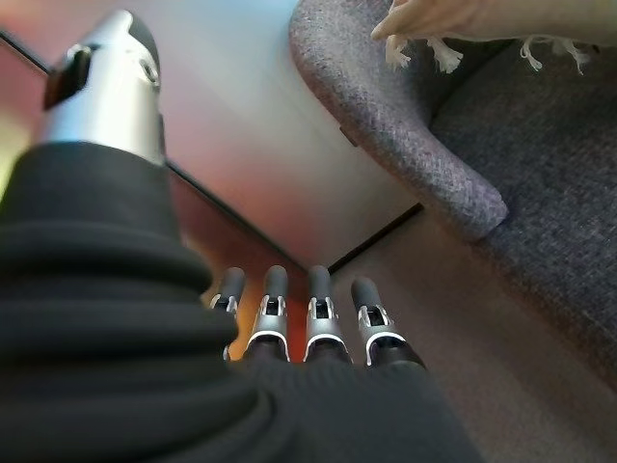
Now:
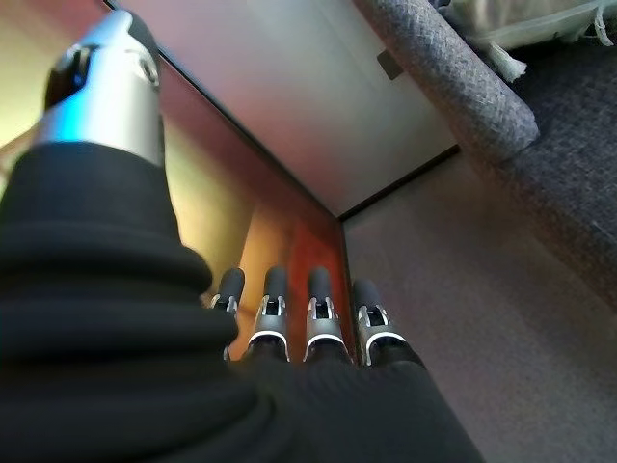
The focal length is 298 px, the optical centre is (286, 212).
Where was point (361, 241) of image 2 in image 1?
[344, 304]
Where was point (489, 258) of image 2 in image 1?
[475, 318]
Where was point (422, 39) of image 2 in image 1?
[385, 134]
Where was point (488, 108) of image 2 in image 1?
[457, 195]
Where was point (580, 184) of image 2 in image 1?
[562, 269]
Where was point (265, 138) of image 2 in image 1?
[237, 205]
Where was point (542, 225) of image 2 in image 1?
[531, 307]
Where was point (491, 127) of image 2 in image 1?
[463, 212]
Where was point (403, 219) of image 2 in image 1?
[383, 277]
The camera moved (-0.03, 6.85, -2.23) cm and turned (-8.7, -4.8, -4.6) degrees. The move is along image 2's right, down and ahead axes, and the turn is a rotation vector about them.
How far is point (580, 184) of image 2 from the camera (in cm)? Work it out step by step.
Match in image 1: (562, 269)
Lens distortion: too large to triangulate
Estimated depth ≈ 33.5 cm
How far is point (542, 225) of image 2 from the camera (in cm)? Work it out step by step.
Match in image 1: (531, 307)
Lens distortion: too large to triangulate
Estimated depth ≈ 38.5 cm
